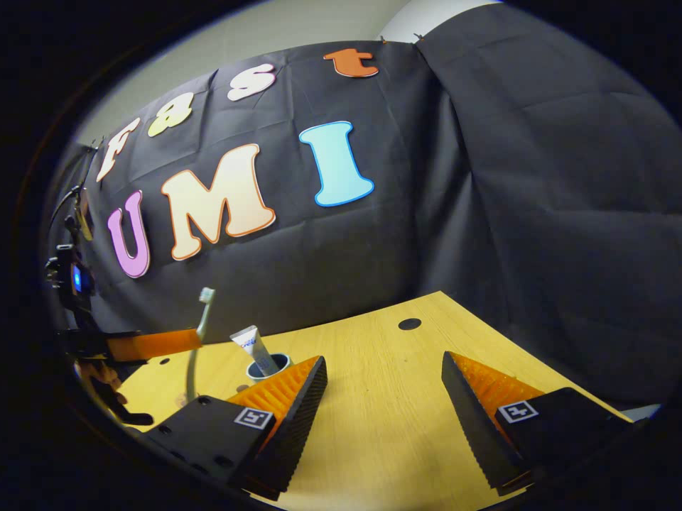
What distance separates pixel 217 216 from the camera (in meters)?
0.624

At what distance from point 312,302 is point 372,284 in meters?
0.190

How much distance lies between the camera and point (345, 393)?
303mm

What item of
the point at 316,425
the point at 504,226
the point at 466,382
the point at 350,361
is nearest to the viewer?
the point at 466,382

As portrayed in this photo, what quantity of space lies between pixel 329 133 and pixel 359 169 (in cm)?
17.8

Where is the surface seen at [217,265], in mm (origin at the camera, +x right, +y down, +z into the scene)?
(-388, 32, 638)

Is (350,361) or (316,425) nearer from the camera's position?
(316,425)

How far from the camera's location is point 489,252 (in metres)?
0.644

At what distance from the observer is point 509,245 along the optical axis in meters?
0.580

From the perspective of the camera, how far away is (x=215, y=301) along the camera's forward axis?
2.119 ft

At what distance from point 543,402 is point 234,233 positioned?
72.9 cm

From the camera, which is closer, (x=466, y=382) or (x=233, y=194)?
(x=466, y=382)

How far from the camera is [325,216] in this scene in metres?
0.642

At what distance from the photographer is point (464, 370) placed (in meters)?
0.100

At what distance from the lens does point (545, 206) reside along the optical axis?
1.381 ft

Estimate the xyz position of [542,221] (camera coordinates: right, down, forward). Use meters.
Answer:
(0.552, -0.119, 0.445)

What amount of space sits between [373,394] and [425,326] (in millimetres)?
228

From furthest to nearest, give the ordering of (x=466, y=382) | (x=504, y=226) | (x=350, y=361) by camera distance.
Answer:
1. (x=504, y=226)
2. (x=350, y=361)
3. (x=466, y=382)

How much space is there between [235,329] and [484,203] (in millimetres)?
942

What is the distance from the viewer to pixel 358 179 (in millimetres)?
631

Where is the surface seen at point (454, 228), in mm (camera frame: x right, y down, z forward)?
(352, -101, 646)

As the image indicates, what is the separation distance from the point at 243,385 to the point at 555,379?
54.5 cm

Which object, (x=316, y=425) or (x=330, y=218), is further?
(x=330, y=218)
